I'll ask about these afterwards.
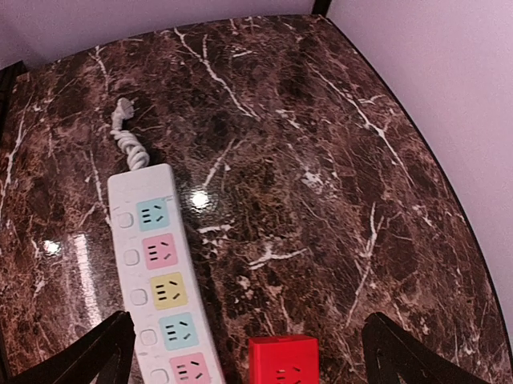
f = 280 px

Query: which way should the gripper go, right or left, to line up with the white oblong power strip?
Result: Left.
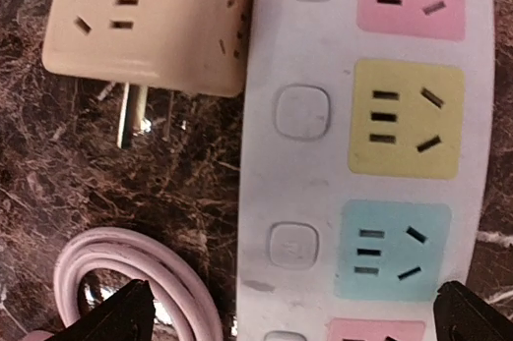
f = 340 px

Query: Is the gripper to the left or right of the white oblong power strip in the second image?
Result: Left.
